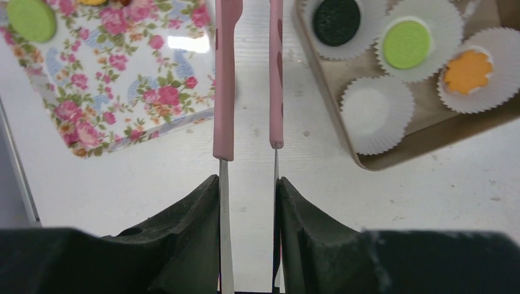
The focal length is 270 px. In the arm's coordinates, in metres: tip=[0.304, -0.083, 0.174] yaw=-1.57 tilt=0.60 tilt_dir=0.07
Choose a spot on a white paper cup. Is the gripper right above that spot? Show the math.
White paper cup: at (378, 105)
Where the gripper would land: (262, 124)
Gap right in the picture ≈ 0.126 m
Gap up in the picture ≈ 0.024 m
Picture right, in the arm's axes = (cos(yaw), sin(yaw)) = (cos(-1.57), sin(-1.57)) = (0.001, -1.000)
Picture up, in the arm's axes = (-sin(yaw), cos(yaw)) = (1.000, 0.001)
Move = gap right × picture right + gap up × picture up = 0.126 × (0.001, -1.000) + 0.024 × (1.000, 0.001) = (0.024, -0.126) m
Target = tip + move = (0.304, -0.083) + (0.024, -0.126) = (0.328, -0.209) m
Length of the move = √(0.024² + (-0.126)²) = 0.128 m
Lined up (within 0.02 m)? 0.128 ≥ 0.02, so no
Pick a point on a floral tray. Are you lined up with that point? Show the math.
Floral tray: at (119, 71)
Where the gripper would land: (262, 124)
Gap right in the picture ≈ -0.159 m
Gap up in the picture ≈ 0.059 m
Picture right, in the arm's axes = (cos(yaw), sin(yaw)) = (cos(-1.57), sin(-1.57)) = (0.001, -1.000)
Picture up, in the arm's axes = (-sin(yaw), cos(yaw)) = (1.000, 0.001)
Move = gap right × picture right + gap up × picture up = -0.159 × (0.001, -1.000) + 0.059 × (1.000, 0.001) = (0.059, 0.159) m
Target = tip + move = (0.304, -0.083) + (0.059, 0.159) = (0.363, 0.076) m
Length of the move = √(0.059² + 0.159²) = 0.170 m
Lined up (within 0.02 m)? 0.170 ≥ 0.02, so no
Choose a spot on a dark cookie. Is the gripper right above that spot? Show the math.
Dark cookie: at (336, 19)
Where the gripper would land: (262, 124)
Gap right in the picture ≈ 0.072 m
Gap up in the picture ≈ 0.107 m
Picture right, in the arm's axes = (cos(yaw), sin(yaw)) = (cos(-1.57), sin(-1.57)) = (0.001, -1.000)
Picture up, in the arm's axes = (-sin(yaw), cos(yaw)) = (1.000, 0.001)
Move = gap right × picture right + gap up × picture up = 0.072 × (0.001, -1.000) + 0.107 × (1.000, 0.001) = (0.107, -0.072) m
Target = tip + move = (0.304, -0.083) + (0.107, -0.072) = (0.411, -0.155) m
Length of the move = √(0.107² + (-0.072)²) = 0.129 m
Lined up (within 0.02 m)? 0.129 ≥ 0.02, so no
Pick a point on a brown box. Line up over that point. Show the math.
Brown box: at (439, 127)
Where the gripper would land: (262, 124)
Gap right in the picture ≈ 0.191 m
Gap up in the picture ≈ 0.003 m
Picture right, in the arm's axes = (cos(yaw), sin(yaw)) = (cos(-1.57), sin(-1.57)) = (0.001, -1.000)
Picture up, in the arm's axes = (-sin(yaw), cos(yaw)) = (1.000, 0.001)
Move = gap right × picture right + gap up × picture up = 0.191 × (0.001, -1.000) + 0.003 × (1.000, 0.001) = (0.003, -0.191) m
Target = tip + move = (0.304, -0.083) + (0.003, -0.191) = (0.307, -0.274) m
Length of the move = √(0.003² + (-0.191)²) = 0.191 m
Lined up already (within 0.02 m)? 0.191 ≥ 0.02, so no
